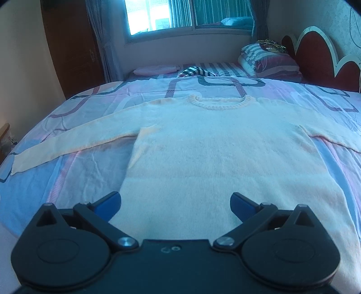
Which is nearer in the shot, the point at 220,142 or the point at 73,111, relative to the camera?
the point at 220,142

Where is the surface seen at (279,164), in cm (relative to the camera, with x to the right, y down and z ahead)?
(17.4, 1.8, 24.5)

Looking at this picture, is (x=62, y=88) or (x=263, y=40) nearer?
(x=263, y=40)

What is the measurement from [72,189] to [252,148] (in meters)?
0.330

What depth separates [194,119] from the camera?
36.9cm

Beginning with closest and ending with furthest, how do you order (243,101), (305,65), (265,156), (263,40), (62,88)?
(265,156), (243,101), (305,65), (263,40), (62,88)

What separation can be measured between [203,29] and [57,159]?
2.083 m

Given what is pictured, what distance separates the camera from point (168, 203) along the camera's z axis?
218 millimetres

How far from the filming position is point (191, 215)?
20.1 centimetres

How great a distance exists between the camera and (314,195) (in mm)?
187

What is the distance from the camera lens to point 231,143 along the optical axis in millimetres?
296

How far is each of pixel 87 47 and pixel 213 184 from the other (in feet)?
7.905

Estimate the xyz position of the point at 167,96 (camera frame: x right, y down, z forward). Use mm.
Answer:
(-26, -181, 506)

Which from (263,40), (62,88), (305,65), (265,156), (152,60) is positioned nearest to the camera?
(265,156)

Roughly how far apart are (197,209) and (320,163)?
25.2cm

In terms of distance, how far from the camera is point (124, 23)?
5.142 ft

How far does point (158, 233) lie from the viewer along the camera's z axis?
0.612 ft

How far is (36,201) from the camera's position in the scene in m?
0.230

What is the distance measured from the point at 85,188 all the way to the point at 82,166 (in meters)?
0.064

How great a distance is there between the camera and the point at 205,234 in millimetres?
180

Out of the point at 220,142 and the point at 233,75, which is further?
the point at 233,75

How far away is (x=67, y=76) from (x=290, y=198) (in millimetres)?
2817

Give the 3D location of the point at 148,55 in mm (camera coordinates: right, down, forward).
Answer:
(-344, -1228, 1836)
